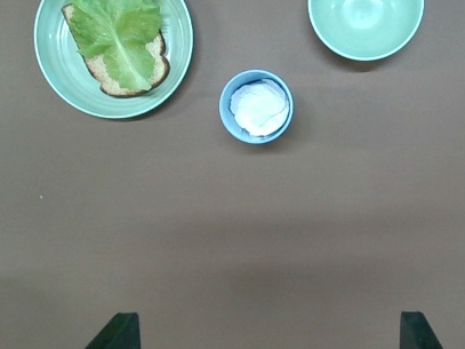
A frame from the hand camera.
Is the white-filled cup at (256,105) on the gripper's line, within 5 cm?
Nope.
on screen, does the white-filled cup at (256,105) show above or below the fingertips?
Above.
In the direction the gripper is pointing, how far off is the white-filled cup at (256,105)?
Around 37.4 cm.
